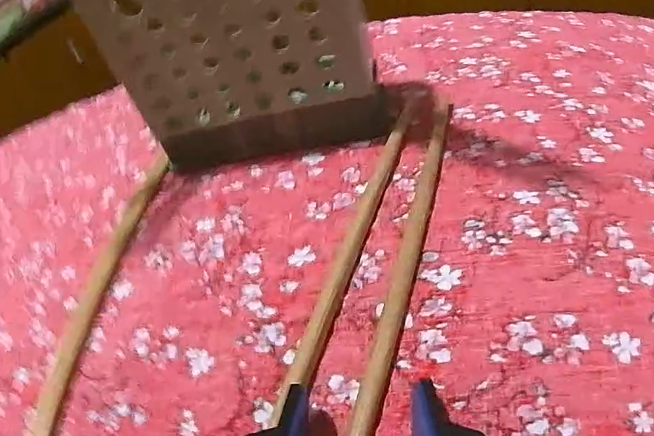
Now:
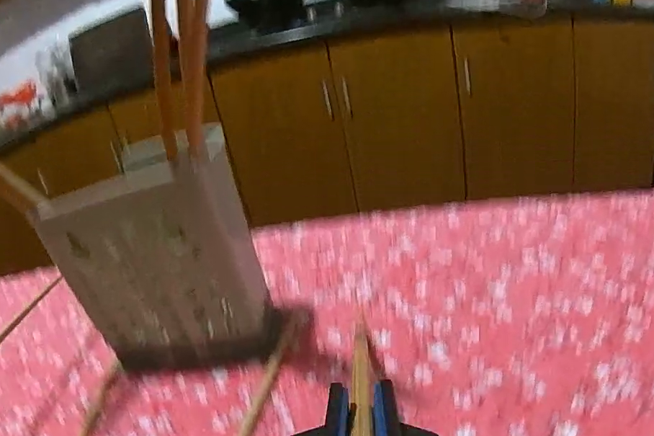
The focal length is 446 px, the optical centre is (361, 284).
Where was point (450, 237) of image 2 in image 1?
[578, 36]
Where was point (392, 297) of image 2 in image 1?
[528, 83]
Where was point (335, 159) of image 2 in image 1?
[393, 7]
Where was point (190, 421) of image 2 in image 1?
[274, 216]
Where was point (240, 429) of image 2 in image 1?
[352, 217]
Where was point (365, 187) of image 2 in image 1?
hidden
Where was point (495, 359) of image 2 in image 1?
out of view
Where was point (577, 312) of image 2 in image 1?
out of view
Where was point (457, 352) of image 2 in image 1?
[625, 139]
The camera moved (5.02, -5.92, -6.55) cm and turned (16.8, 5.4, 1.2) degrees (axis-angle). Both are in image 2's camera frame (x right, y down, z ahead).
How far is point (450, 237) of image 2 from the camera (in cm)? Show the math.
In image 1: (578, 36)
Lens distortion: too large to triangulate
Estimated depth ≈ 38.2 cm
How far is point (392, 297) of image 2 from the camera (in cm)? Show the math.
In image 1: (528, 83)
Lens distortion: too large to triangulate
Estimated depth ≈ 32.7 cm
